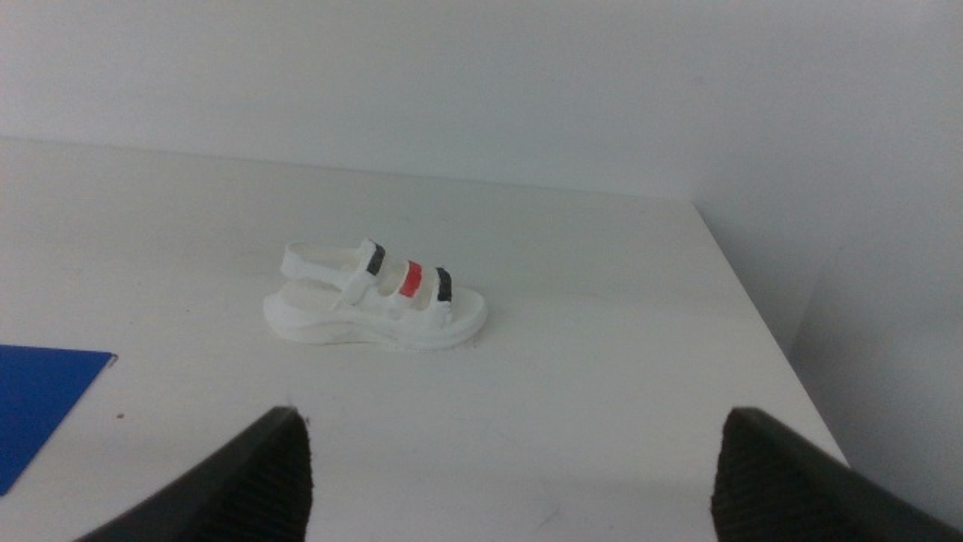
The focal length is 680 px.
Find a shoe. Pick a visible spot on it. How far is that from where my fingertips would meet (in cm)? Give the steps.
Where the fingertips would meet: pixel (519, 451), depth ≈ 11.9 cm
Shoe: pixel (376, 295), depth ≈ 41.2 cm
Forward = object depth - fingertip depth = 41.2 - 11.9 = 29.3 cm
Right of the fingertips ≈ -7.0 cm
Down from the fingertips ≈ -1.6 cm
Straight-line distance = √(forward² + right² + down²) = √(29.3² + (-7.0)² + (-1.6)²) = 30.2 cm
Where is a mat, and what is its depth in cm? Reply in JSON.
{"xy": [36, 399], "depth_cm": 34.6}
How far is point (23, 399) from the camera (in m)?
0.345
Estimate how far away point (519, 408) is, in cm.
37.7
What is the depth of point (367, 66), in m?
0.600
